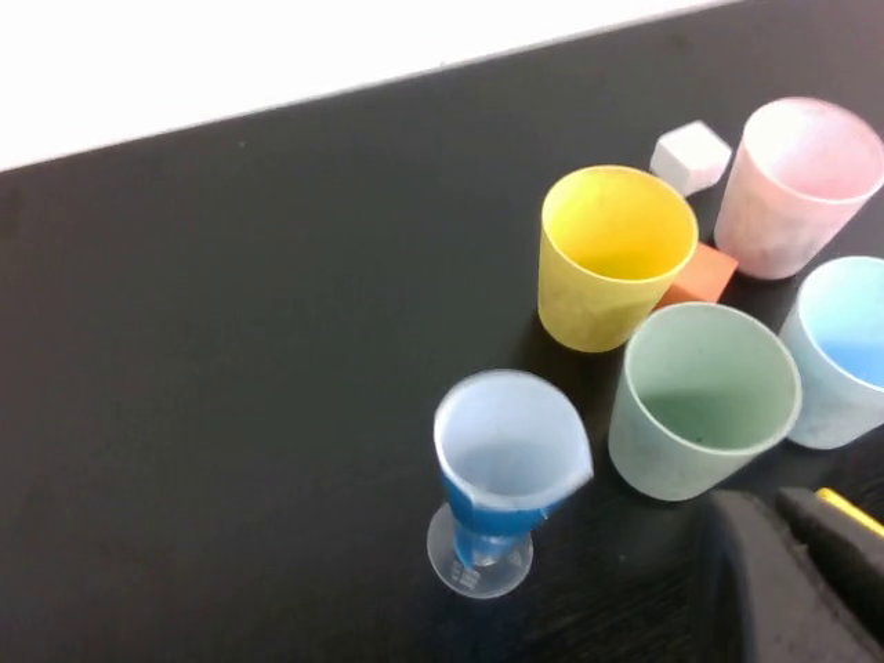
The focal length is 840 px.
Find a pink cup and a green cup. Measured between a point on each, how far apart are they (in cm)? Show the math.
Pink cup: pixel (808, 165), depth ≈ 51.2 cm
Green cup: pixel (707, 399), depth ≈ 44.3 cm
Offset across the image ≈ 16.0 cm
Depth offset = 51.2 − 44.3 = 6.9 cm
Distance = √(offset across the image² + depth offset²) = √(16.0² + 6.9²) = 17.4 cm
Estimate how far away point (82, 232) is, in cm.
52.1
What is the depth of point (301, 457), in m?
0.445
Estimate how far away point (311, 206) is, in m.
0.547
